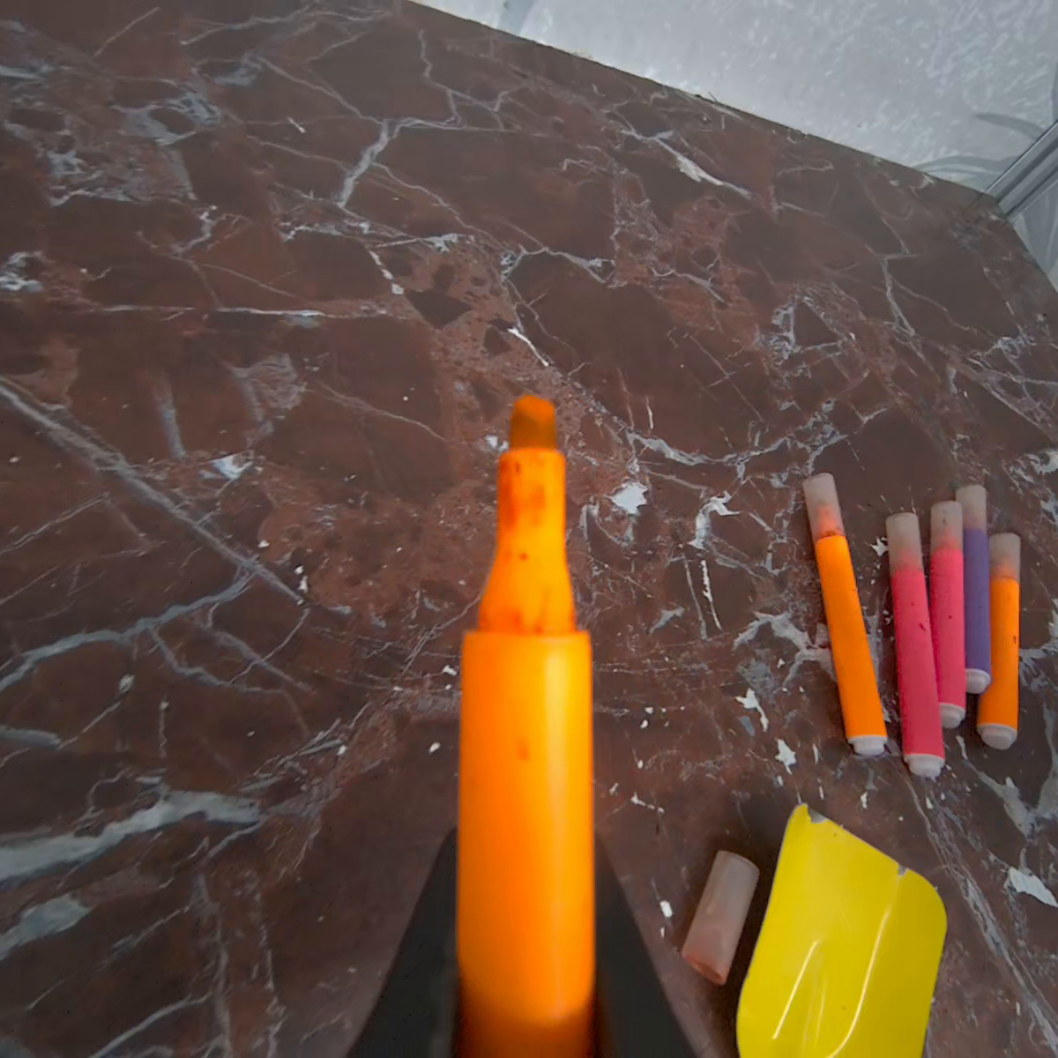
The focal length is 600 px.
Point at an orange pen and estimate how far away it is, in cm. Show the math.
Position in the image: (525, 711)
Edge pixels: (460, 726), (592, 726)
Size in the image = 592 - 460 = 132 px
Physical size: about 1.4 cm
Distance from the camera = focal length * physical size / size in the image = 600 * 1.4 / 132 = 6.4 cm
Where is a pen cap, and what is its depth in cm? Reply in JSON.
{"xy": [820, 490], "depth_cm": 31.9}
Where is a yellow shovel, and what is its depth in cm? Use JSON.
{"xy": [838, 989], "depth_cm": 20.6}
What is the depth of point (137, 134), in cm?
28.0
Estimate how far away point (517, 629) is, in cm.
6.5
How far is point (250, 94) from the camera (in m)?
0.32
